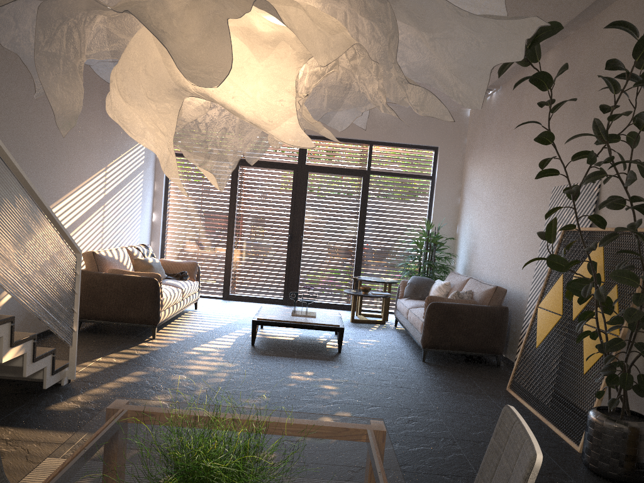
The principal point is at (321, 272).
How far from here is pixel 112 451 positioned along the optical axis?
1605mm

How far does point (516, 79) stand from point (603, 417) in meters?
5.00

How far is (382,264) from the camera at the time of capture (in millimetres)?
9653

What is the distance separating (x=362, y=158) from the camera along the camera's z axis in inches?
374

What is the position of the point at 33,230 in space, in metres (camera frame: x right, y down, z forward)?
(-1.84, -0.27, 3.56)

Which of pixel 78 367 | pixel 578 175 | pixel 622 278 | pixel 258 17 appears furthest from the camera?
pixel 578 175

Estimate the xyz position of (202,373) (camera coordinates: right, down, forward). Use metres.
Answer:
(-1.08, 0.91, 5.02)

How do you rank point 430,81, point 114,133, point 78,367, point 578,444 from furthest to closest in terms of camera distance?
point 114,133 > point 78,367 > point 578,444 > point 430,81

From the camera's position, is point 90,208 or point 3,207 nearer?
point 3,207

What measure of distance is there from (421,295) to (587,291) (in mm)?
4264

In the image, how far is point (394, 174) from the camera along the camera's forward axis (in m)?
9.47

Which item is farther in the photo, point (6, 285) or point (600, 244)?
point (600, 244)

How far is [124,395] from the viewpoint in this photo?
4.24m

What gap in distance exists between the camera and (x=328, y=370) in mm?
5517

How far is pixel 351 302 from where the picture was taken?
963 cm

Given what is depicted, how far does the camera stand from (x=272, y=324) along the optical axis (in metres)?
6.28

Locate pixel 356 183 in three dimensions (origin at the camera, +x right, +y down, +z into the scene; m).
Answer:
(0.60, -1.52, 9.53)

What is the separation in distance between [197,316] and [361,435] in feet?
20.4

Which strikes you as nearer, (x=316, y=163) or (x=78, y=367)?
(x=78, y=367)

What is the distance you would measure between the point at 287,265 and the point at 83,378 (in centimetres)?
528

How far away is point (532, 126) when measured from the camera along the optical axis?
21.1 ft

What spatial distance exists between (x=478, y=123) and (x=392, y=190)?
1.77 meters

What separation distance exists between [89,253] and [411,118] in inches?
222
